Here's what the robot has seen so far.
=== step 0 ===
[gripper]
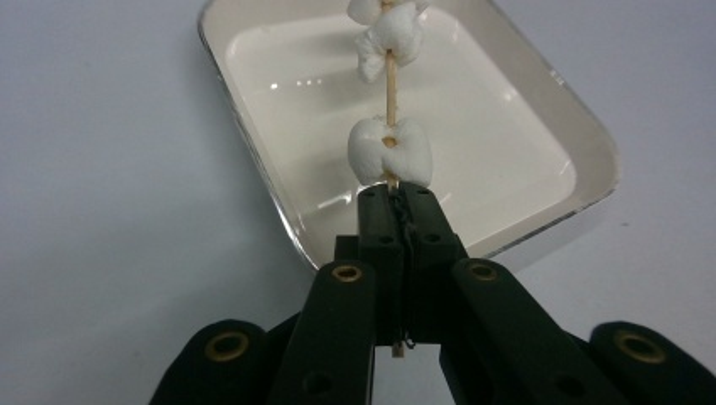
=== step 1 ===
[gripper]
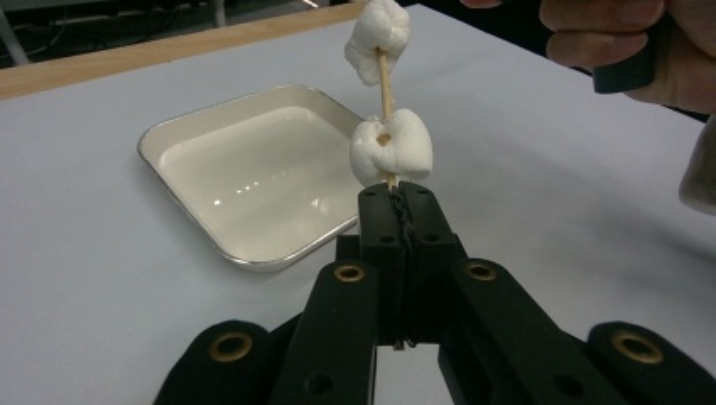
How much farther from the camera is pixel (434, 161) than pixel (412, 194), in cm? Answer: It's 19.6 cm deeper.
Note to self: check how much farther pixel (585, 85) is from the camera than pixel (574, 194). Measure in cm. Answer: By about 15.3 cm.
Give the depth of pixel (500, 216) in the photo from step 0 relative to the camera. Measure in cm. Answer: 15.1 cm.
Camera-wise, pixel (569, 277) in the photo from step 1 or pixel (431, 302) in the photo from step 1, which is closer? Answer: Pixel (431, 302) in the photo from step 1 sits closer.
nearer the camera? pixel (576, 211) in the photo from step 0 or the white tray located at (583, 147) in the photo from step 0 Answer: Looks like pixel (576, 211) in the photo from step 0.
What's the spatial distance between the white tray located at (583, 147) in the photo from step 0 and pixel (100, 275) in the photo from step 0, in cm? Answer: It's about 19.8 cm.
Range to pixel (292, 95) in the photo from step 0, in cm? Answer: That's 15.7 cm.
